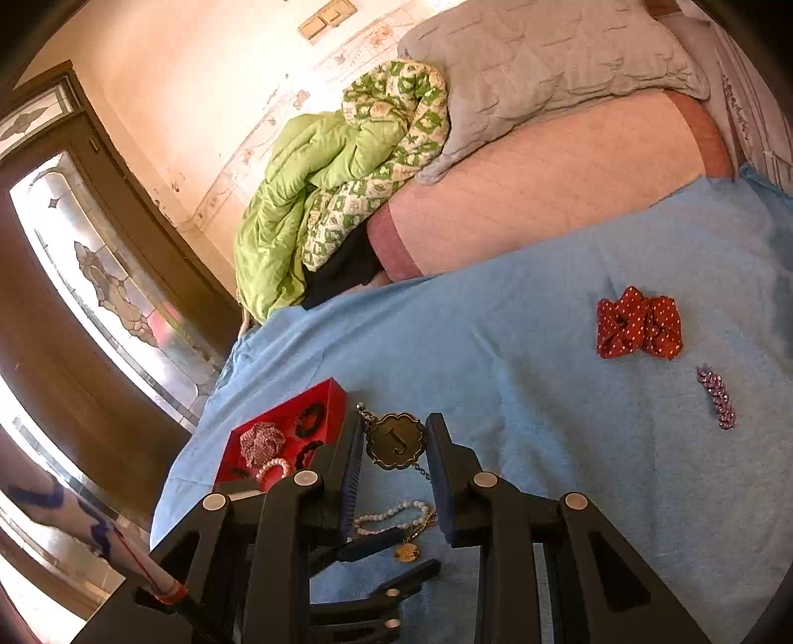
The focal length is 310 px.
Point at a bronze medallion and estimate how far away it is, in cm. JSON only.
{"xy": [397, 439], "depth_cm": 12.1}
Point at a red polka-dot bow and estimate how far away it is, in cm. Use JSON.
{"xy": [632, 323], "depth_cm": 20.1}
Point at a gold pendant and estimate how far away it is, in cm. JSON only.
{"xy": [406, 553], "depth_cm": 20.7}
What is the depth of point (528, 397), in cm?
26.2
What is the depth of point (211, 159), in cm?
84.9
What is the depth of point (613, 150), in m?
0.32
